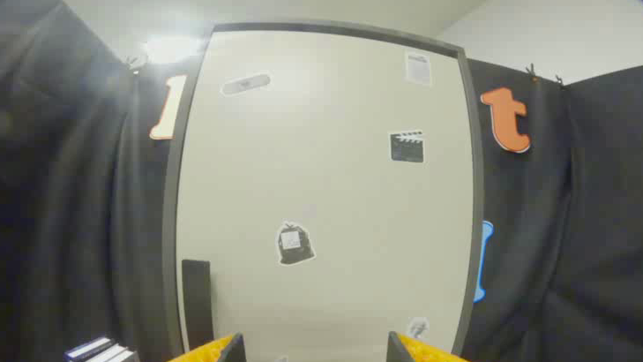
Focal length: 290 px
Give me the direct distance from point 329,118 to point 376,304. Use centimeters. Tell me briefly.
Going straight from point 329,118 to point 376,304 covers 23.4 centimeters.
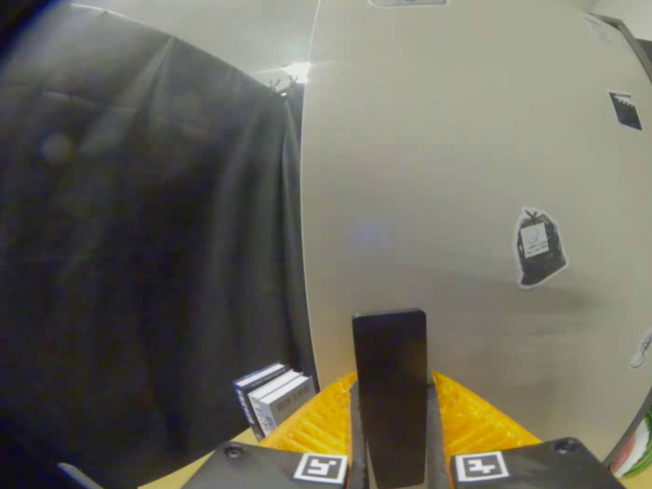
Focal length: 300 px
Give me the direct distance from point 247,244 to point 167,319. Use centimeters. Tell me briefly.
Going straight from point 247,244 to point 167,319 covers 35.6 centimeters.
